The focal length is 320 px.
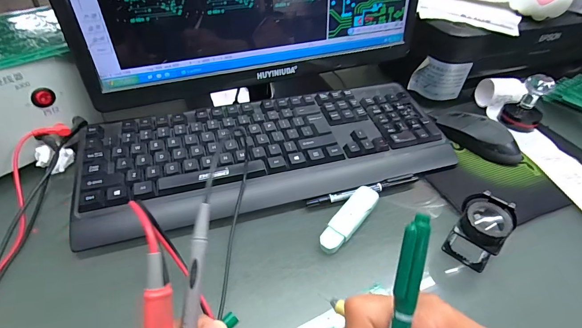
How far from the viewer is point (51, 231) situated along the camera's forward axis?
13.12 inches

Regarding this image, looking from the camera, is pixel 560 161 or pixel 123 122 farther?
pixel 560 161

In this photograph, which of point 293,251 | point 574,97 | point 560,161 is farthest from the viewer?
point 574,97

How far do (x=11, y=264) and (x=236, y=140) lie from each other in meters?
0.24

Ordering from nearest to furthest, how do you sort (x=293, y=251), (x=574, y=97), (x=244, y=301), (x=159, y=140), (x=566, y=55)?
(x=244, y=301) → (x=293, y=251) → (x=159, y=140) → (x=574, y=97) → (x=566, y=55)

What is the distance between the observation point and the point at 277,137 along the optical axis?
393mm

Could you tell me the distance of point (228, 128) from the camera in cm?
39.5

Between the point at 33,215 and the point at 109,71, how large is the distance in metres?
0.17

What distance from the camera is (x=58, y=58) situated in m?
0.35

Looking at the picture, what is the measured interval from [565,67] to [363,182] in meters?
0.51

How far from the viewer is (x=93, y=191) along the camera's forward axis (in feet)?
1.06

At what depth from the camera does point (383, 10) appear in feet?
1.48

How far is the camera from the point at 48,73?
13.71 inches

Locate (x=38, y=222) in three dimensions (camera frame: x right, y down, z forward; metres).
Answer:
(-0.259, 0.060, 0.331)

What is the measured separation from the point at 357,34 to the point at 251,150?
0.761 ft

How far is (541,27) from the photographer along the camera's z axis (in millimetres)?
484

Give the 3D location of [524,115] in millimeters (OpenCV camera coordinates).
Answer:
(348, -73, 482)

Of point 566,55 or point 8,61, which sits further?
point 566,55

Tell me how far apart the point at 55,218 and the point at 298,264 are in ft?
0.86

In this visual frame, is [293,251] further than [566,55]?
No

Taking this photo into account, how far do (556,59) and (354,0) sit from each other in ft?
1.34

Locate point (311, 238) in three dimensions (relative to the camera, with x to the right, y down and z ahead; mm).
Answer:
(21, 77, 333)

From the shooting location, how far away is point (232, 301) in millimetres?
280
